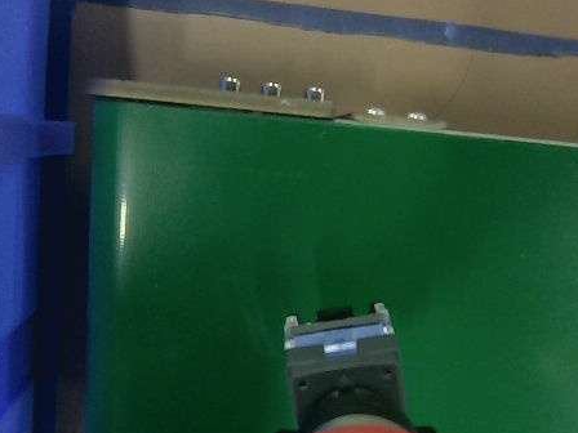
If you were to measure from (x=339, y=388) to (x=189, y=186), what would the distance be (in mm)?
85

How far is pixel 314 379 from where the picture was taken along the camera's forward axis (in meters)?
0.147

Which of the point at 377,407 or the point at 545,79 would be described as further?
the point at 545,79

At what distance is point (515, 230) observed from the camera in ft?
0.668

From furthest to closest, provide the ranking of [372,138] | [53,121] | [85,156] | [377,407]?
[85,156]
[53,121]
[372,138]
[377,407]

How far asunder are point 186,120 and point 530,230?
0.398 feet

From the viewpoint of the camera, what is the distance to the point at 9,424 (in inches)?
9.39

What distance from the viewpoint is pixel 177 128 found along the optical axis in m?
0.193

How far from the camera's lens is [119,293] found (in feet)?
0.653

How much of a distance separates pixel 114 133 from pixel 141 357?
7.5 centimetres

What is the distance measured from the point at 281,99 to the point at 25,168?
4.05 inches

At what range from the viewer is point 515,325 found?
0.682ft

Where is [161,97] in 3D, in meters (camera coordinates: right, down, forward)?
(-0.040, -0.037, 0.192)

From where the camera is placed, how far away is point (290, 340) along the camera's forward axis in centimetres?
15.7

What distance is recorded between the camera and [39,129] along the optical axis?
22.4 centimetres

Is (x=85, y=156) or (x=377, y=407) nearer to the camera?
(x=377, y=407)

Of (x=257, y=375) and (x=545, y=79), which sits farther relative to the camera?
(x=545, y=79)

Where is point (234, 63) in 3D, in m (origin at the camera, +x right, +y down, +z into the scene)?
(-0.023, -0.065, 0.262)

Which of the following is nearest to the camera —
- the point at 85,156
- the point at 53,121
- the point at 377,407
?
the point at 377,407

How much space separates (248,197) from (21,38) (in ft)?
0.320

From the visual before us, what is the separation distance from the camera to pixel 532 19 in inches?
10.47

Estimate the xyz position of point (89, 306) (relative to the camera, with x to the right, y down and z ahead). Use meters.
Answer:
(-0.067, 0.030, 0.202)

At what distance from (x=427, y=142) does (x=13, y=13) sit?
142 millimetres
